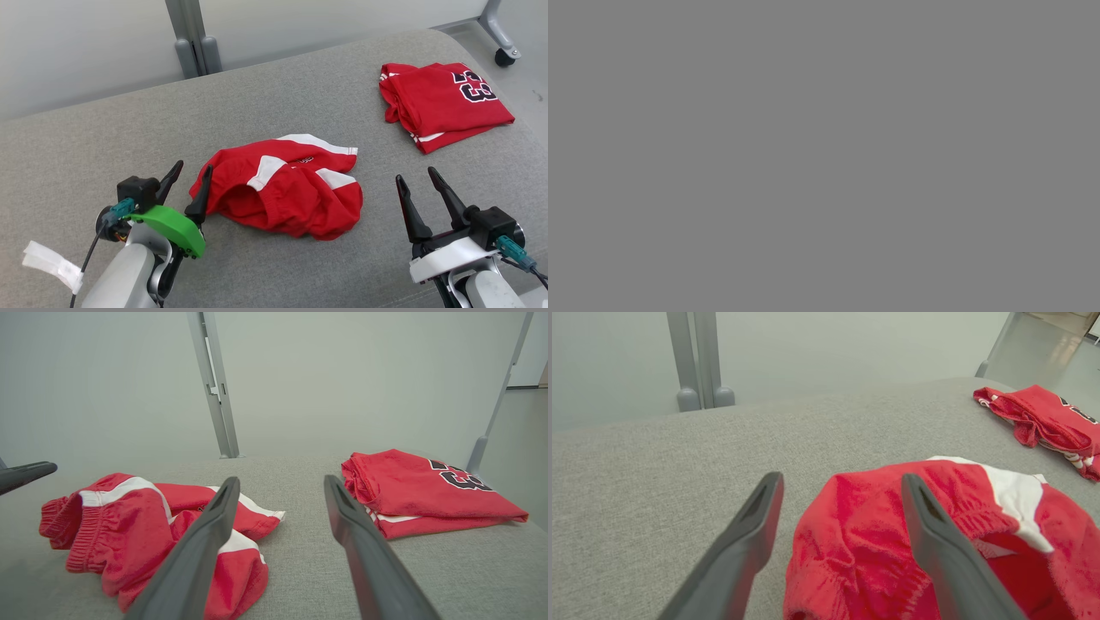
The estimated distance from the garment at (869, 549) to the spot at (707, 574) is 75 mm.
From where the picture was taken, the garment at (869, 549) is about 125 mm away.
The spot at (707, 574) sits 67 mm from the camera.
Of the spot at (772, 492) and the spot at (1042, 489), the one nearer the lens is the spot at (772, 492).
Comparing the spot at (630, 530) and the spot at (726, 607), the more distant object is the spot at (630, 530).
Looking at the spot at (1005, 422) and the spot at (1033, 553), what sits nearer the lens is the spot at (1033, 553).
